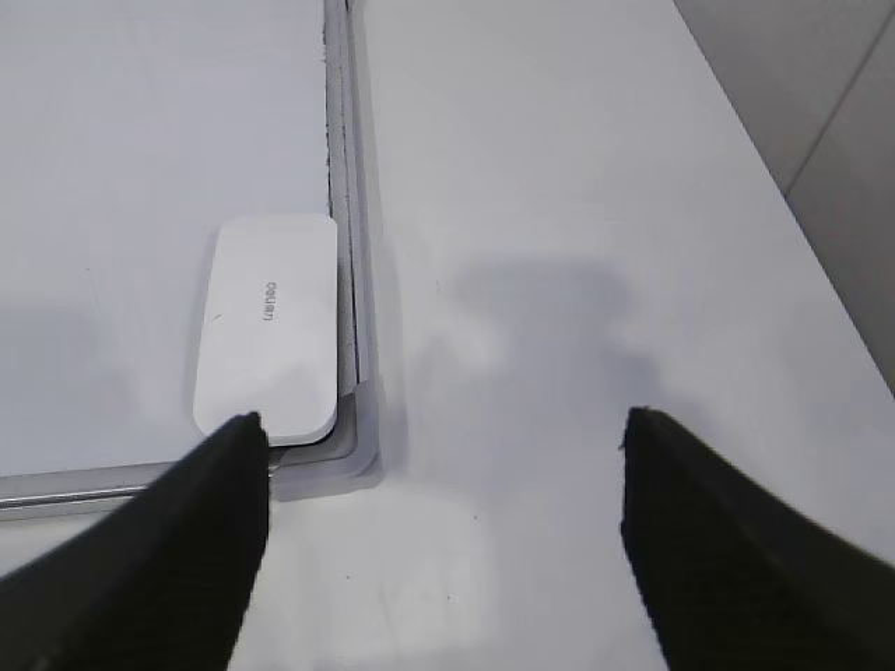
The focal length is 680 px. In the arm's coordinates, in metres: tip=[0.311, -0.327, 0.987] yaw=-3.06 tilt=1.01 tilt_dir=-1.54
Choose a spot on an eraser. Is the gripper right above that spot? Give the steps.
Eraser: at (269, 325)
Going straight down, the gripper lands at: (400, 635)
Error right in the image ≈ -0.066 m
Error up in the image ≈ 0.129 m
Image right, in the arm's axes = (cos(yaw), sin(yaw)) = (cos(-3.06), sin(-3.06)) = (-0.997, -0.082)
Image up, in the arm's axes = (-sin(yaw), cos(yaw)) = (0.082, -0.997)
Move = error right × image right + error up × image up = -0.066 × (-0.997, -0.082) + 0.129 × (0.082, -0.997) = (0.076, -0.123) m
Target = tip + move = (0.311, -0.327) + (0.076, -0.123) = (0.387, -0.450) m
Distance to move = √(0.076² + (-0.123)²) = 0.145 m
Lined up (within 0.02 m)? 0.145 ≥ 0.02, so no
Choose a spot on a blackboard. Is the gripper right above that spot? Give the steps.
Blackboard: at (140, 169)
Going straight down, the gripper lands at: (400, 635)
Error right in the image ≈ -0.165 m
Error up in the image ≈ 0.266 m
Image right, in the arm's axes = (cos(yaw), sin(yaw)) = (cos(-3.06), sin(-3.06)) = (-0.997, -0.082)
Image up, in the arm's axes = (-sin(yaw), cos(yaw)) = (0.082, -0.997)
Move = error right × image right + error up × image up = -0.165 × (-0.997, -0.082) + 0.266 × (0.082, -0.997) = (0.186, -0.252) m
Target = tip + move = (0.311, -0.327) + (0.186, -0.252) = (0.497, -0.579) m
Distance to move = √(0.186² + (-0.252)²) = 0.313 m
Lined up (within 0.02 m)? 0.313 ≥ 0.02, so no
